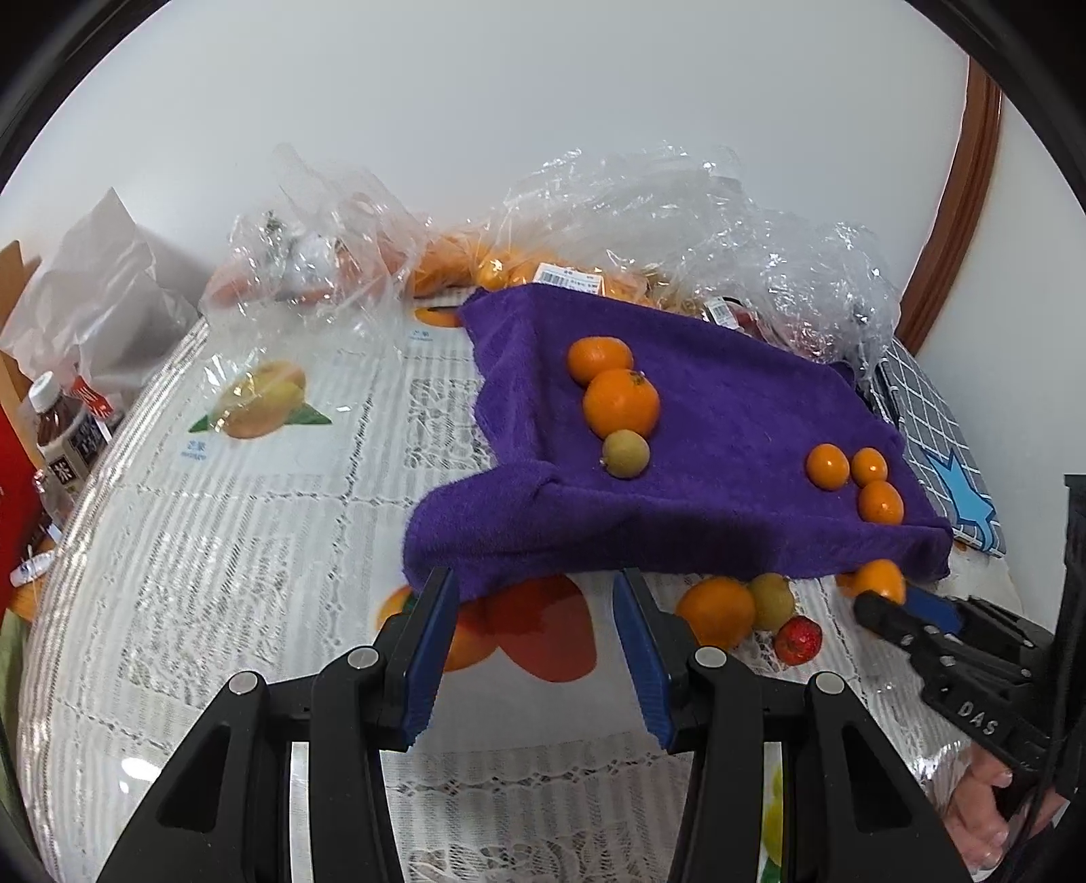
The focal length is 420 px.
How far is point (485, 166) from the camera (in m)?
0.333
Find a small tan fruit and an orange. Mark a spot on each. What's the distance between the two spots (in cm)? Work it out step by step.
Small tan fruit: pixel (624, 458), depth ≈ 19.9 cm
Orange: pixel (620, 397), depth ≈ 21.2 cm
Difference in the image plane ≈ 3.2 cm
Depth difference = 21.2 - 19.9 = 1.3 cm
Distance = sqrt(difference in the image plane^2 + depth difference^2) = sqrt(3.2^2 + 1.3^2) = 3.5 cm
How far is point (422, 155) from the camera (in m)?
0.317
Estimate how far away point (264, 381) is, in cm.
20.9
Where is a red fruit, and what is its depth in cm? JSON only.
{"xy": [797, 642], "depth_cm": 14.8}
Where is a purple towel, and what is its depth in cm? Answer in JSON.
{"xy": [729, 449], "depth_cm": 25.4}
